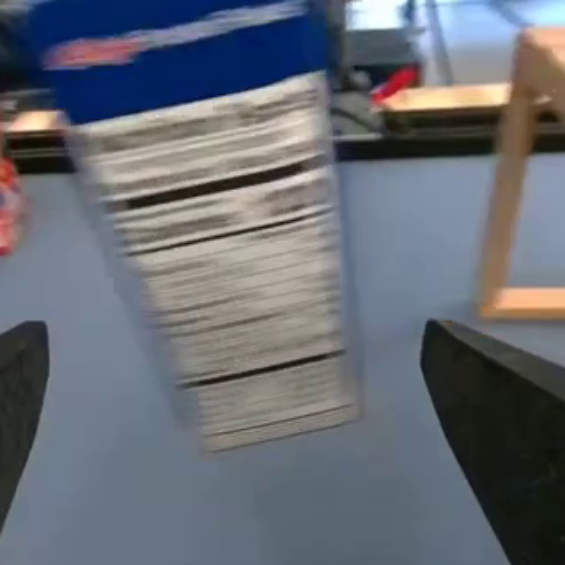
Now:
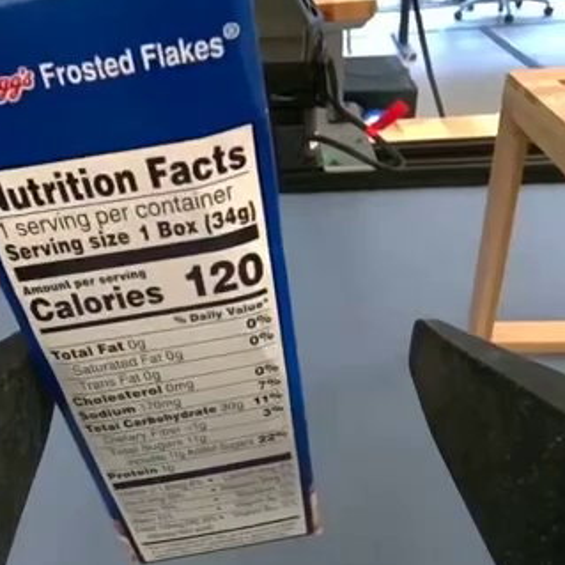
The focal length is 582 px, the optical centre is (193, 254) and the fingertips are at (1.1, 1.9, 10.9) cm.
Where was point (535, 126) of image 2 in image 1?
[550, 84]
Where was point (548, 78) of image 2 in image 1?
out of view
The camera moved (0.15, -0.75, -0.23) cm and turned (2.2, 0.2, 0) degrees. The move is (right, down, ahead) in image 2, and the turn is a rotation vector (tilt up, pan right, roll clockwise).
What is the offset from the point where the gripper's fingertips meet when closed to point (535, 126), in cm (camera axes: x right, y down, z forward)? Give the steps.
In image 1: (550, 84)
Lens distortion: small
Corrected for the turn = (550, 84) rotated by (-2.2, -0.2, 0) degrees = (544, 108)
Parallax in y = 108 − 126 = -18 px
Pixels from centre = 108 − 254 = -146 px
Depth = (focal length × move down − pixels from centre × move ahead) ÷ parallax = (582 × (-0.75) − (-146) × (-0.23)) ÷ (-18) = (-436.5 − 33.58) ÷ (-18) = -470.08 ÷ (-18) = 26.1 cm
Right of the camera ≈ 15.5 cm
Down from the camera ≈ -5.8 cm
Offset = (right, down, depth) − fingertips = (15.5, -5.8, 26.1) − (1.1, 1.9, 10.9) = (14.4, -7.7, 15.2) cm
Between the fingers? no
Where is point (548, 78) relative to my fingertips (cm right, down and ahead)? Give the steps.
In image 1: out of view, so can't triangulate
Depth by eye ≈ 26.6 cm
Right of the camera ≈ 16.4 cm
Down from the camera ≈ -8.1 cm
Offset = (right, down, depth) − fingertips = (16.4, -8.1, 26.6) − (1.1, 1.9, 10.9) = (15.3, -10.0, 15.7) cm
Between the fingers? no
